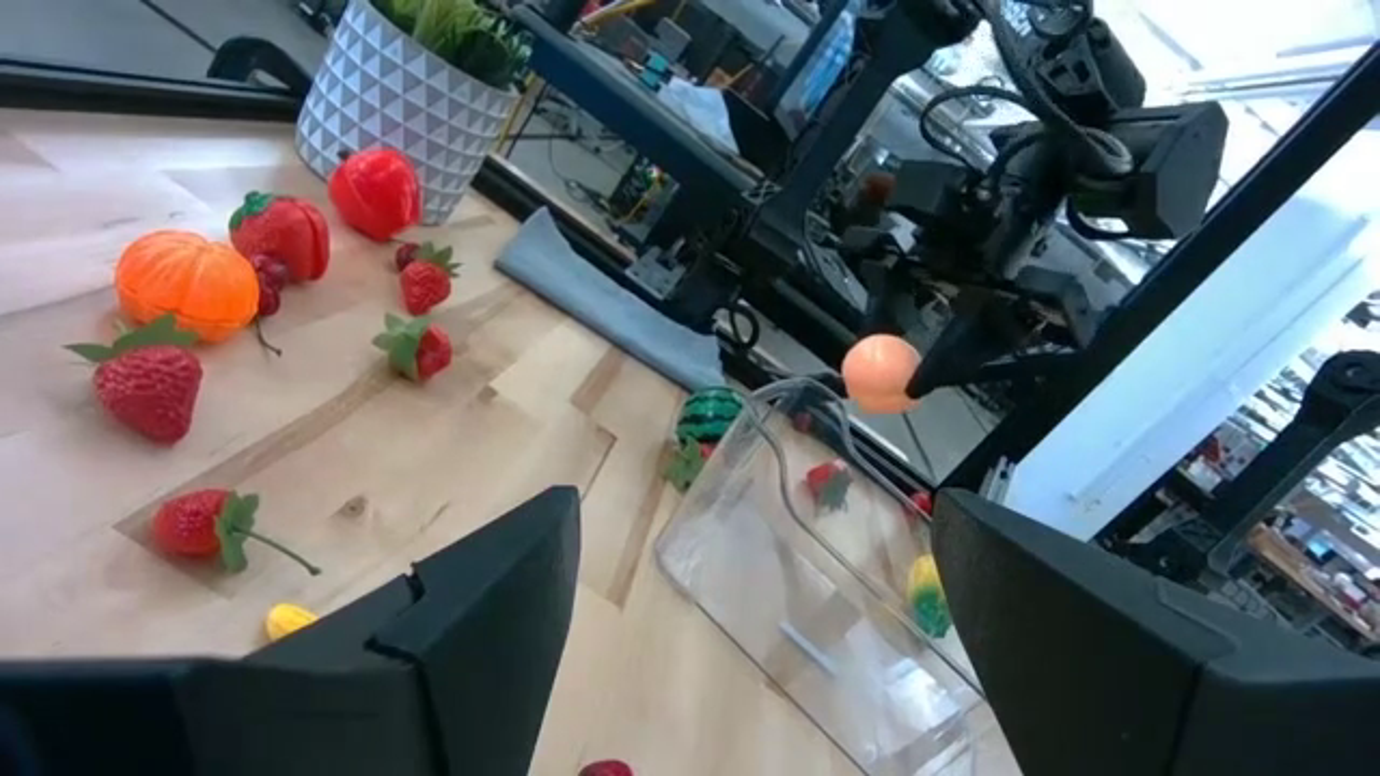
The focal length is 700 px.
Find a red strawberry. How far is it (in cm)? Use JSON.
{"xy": [415, 343], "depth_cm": 32.8}
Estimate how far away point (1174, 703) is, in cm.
6.0
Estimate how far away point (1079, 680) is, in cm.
7.3
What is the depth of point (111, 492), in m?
0.205
